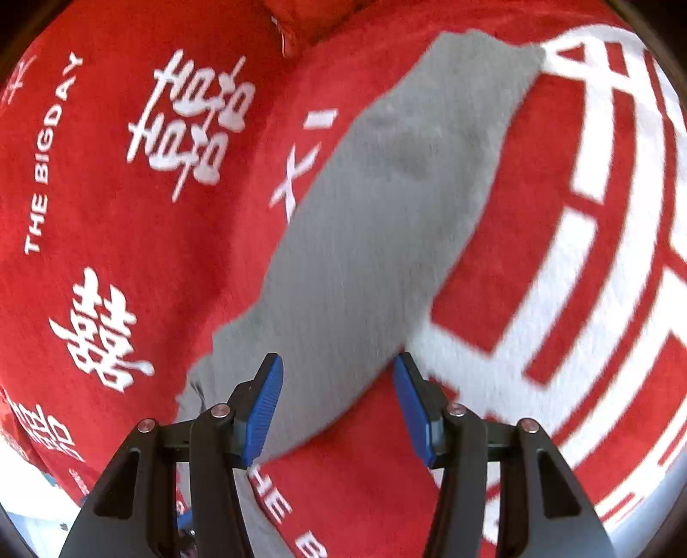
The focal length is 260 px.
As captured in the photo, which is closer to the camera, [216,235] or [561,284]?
[561,284]

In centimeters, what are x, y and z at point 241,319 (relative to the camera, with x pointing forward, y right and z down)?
(23.4, -9.0, 2.4)

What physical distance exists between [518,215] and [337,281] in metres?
0.10

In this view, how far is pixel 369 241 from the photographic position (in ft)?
0.45

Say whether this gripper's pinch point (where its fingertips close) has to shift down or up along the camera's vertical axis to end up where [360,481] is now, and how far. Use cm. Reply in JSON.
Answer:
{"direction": "down", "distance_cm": 7.5}

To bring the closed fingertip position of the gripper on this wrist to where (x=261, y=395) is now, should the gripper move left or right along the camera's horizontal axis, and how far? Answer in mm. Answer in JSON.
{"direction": "left", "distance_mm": 29}

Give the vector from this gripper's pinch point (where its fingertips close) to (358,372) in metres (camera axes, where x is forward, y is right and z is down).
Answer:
(0.011, 0.010, 0.007)

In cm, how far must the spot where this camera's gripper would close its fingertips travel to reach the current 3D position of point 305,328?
4.9

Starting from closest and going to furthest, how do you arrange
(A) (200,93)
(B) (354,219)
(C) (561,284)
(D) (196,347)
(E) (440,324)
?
(C) (561,284)
(E) (440,324)
(B) (354,219)
(A) (200,93)
(D) (196,347)

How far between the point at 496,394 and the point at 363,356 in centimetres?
7.2

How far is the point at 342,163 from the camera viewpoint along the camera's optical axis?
0.501 feet

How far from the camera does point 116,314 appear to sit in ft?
0.90

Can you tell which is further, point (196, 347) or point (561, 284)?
point (196, 347)

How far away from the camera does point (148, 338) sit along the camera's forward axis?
31.0 cm

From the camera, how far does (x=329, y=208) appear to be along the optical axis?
157mm

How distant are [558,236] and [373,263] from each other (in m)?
0.09

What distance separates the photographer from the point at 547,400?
0.230 ft

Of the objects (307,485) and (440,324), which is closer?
(440,324)

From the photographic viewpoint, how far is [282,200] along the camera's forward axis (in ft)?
0.71

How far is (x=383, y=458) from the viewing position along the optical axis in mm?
121

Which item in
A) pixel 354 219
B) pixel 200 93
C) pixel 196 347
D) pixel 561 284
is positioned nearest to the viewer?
pixel 561 284

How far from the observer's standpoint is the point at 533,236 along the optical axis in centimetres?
8.1

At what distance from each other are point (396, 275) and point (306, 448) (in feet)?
0.45

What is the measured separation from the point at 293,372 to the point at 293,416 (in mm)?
34

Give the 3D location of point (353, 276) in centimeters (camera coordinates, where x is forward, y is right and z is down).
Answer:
(14.3, 0.8, -0.9)

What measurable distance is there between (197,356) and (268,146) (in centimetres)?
29.6

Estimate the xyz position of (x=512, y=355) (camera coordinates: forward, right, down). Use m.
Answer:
(0.083, 0.066, 0.024)
